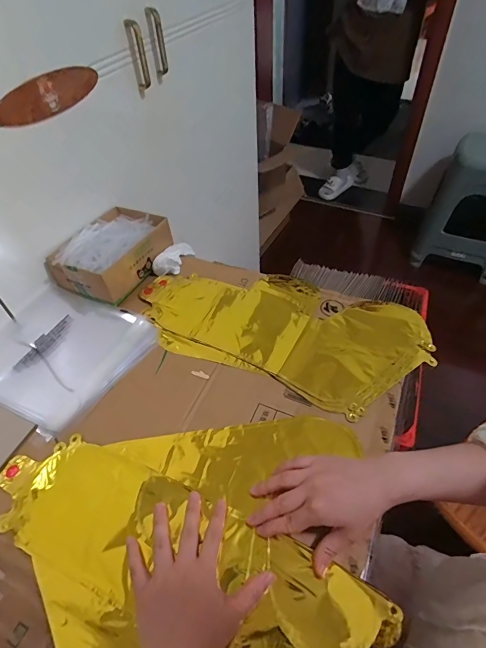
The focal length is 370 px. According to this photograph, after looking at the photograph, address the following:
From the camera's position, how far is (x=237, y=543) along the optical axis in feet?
1.29

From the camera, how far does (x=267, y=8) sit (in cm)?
197.3

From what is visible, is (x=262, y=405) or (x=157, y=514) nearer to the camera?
(x=157, y=514)

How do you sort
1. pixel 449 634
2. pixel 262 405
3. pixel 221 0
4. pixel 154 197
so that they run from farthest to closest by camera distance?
pixel 154 197, pixel 221 0, pixel 262 405, pixel 449 634

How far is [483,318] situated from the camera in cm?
181.2

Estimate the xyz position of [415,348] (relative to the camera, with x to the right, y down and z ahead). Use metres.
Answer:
(0.256, 0.036, 0.555)

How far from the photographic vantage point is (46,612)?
1.183ft

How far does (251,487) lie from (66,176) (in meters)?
1.45

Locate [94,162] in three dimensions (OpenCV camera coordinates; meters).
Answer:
(-0.556, -0.608, 1.403)

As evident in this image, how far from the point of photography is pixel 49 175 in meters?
1.44

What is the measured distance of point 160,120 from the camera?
50.50 inches

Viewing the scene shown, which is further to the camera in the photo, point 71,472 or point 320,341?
point 320,341

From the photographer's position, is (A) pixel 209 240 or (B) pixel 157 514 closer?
(B) pixel 157 514

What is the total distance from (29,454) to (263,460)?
11.57 inches

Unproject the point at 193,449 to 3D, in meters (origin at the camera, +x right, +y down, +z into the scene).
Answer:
(-0.062, 0.155, 0.462)

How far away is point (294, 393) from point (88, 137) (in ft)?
4.21

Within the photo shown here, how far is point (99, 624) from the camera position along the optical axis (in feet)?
1.16

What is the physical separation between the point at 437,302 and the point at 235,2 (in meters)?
1.61

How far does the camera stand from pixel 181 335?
0.59m

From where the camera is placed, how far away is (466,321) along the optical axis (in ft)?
5.96

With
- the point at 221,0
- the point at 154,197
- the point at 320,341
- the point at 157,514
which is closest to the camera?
the point at 157,514

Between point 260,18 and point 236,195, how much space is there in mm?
1249

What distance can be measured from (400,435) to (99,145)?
4.442ft
